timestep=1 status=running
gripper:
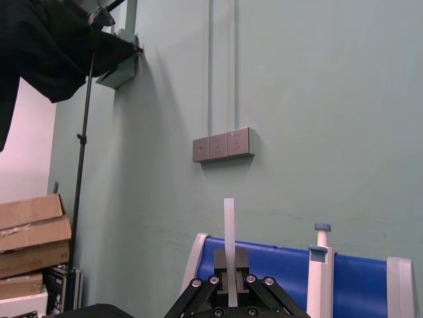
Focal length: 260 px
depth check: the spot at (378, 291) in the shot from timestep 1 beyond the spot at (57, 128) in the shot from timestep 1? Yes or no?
No
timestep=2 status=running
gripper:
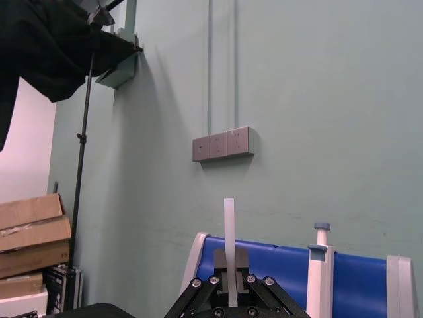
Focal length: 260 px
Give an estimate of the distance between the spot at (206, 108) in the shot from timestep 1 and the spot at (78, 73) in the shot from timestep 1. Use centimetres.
Roughly 66.8 cm
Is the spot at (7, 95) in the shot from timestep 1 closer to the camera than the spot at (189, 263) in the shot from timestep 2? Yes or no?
No
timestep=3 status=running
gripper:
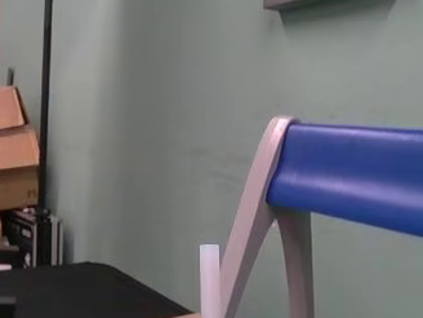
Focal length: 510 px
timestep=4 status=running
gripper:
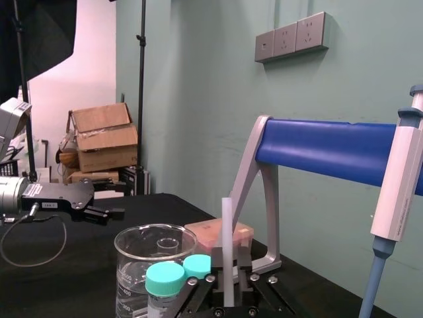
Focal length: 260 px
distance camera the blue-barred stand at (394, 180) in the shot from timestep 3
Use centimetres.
Roughly 33.9 cm
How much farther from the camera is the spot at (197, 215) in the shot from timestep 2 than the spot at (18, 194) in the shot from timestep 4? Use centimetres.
64.2 cm
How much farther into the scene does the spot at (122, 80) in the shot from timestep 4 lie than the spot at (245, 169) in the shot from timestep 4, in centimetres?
Roughly 202.2 cm
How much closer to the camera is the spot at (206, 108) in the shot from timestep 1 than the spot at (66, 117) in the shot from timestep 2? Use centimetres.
125.5 cm
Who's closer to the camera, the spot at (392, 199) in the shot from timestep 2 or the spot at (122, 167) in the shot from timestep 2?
The spot at (392, 199) in the shot from timestep 2
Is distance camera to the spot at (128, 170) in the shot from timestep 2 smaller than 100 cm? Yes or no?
No
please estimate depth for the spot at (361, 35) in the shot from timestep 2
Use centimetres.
Roughly 68.6 cm
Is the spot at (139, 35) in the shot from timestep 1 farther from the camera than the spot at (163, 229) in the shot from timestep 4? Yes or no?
Yes
